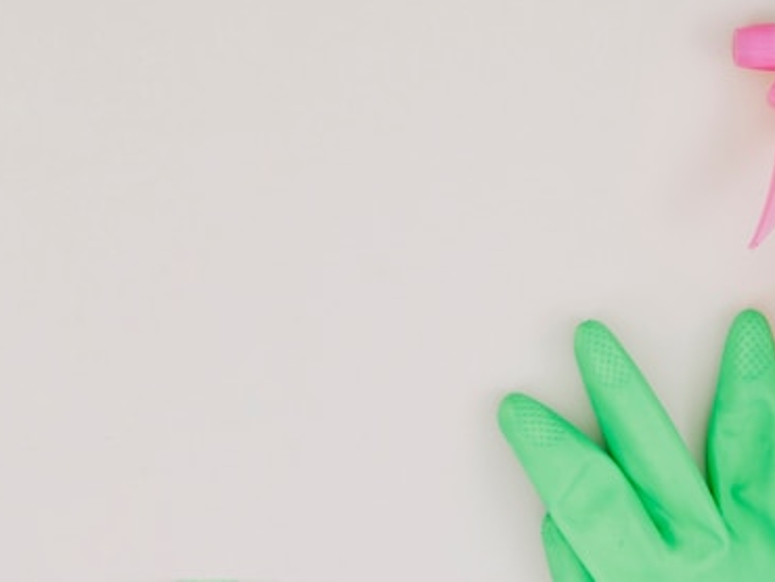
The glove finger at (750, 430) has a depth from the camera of 82.5cm.
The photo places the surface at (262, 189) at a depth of 84.1cm.
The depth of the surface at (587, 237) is 83.5cm.
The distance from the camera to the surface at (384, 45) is 83.9cm.
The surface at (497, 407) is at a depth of 83.8cm.
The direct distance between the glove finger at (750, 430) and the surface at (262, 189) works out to 19.0cm.
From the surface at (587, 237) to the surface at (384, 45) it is 9.8cm.
